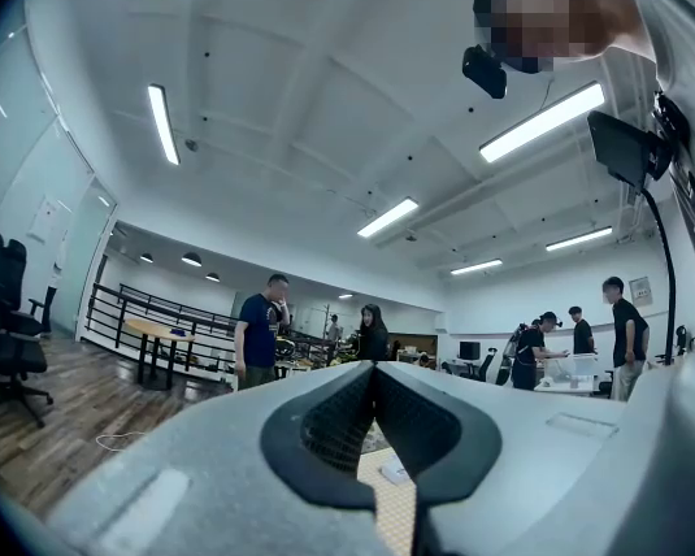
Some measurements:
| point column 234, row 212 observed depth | 11.4 ft. |
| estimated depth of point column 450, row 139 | 6.6 ft. |
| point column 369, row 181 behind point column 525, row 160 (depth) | 4.6 ft. |
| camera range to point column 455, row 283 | 17.6 ft. |
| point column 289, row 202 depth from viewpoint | 13.1 ft. |
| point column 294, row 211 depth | 13.3 ft. |
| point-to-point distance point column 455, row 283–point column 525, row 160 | 13.6 ft. |
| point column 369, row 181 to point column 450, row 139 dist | 4.8 ft. |
